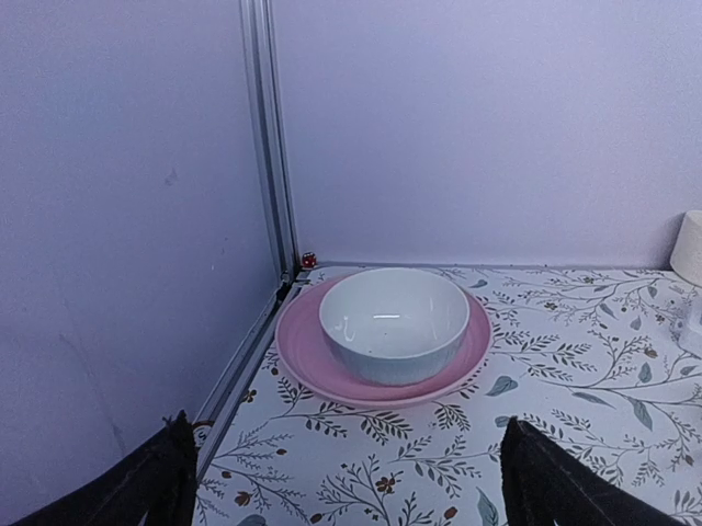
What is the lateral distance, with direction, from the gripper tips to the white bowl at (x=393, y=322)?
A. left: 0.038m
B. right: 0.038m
B.
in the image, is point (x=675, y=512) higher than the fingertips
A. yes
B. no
B.
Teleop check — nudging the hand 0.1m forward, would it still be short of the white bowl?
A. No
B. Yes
B.
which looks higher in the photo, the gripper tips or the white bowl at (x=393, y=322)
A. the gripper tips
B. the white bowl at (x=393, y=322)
B.
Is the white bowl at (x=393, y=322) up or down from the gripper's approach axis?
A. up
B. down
B.
